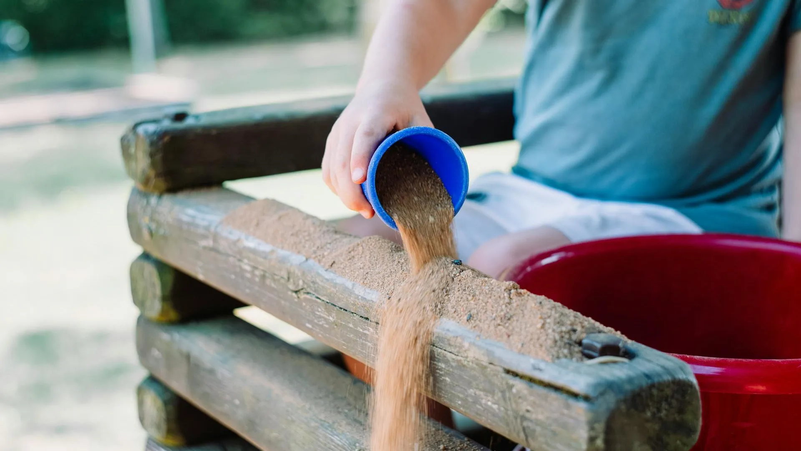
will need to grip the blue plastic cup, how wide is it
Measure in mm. 62
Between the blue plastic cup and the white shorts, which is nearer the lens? blue plastic cup
